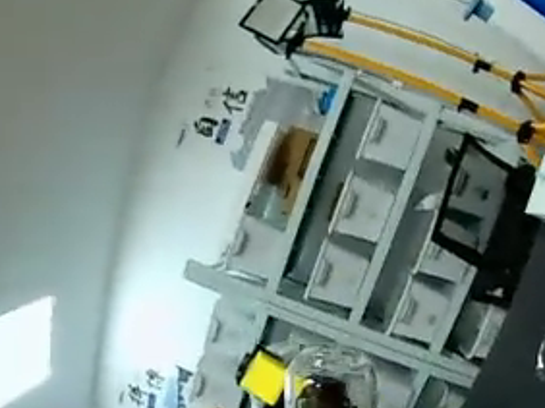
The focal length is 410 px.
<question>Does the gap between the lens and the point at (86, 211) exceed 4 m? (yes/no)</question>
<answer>no</answer>
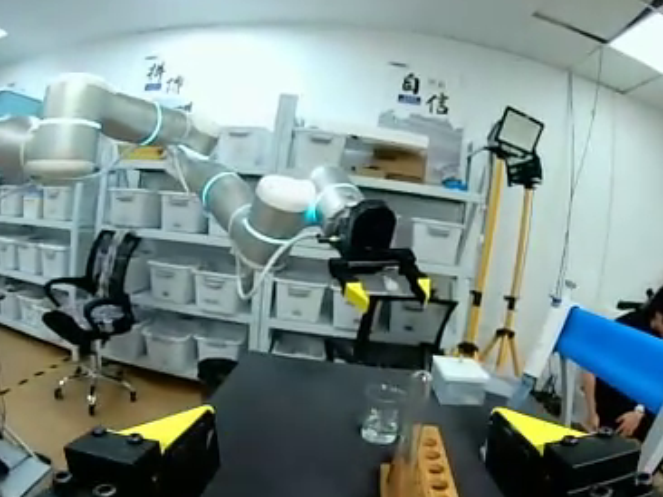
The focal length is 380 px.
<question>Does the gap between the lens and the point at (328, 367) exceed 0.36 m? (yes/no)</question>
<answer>yes</answer>
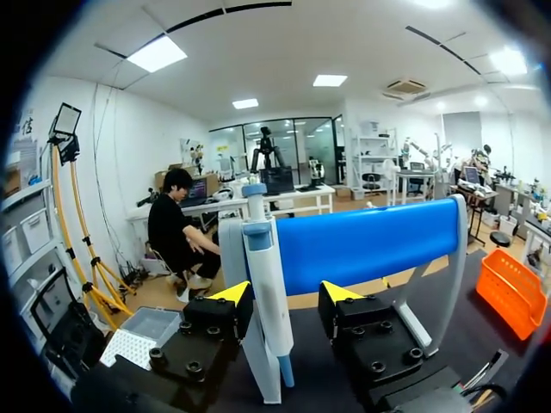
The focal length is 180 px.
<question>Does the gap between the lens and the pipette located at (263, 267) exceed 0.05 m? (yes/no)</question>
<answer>yes</answer>
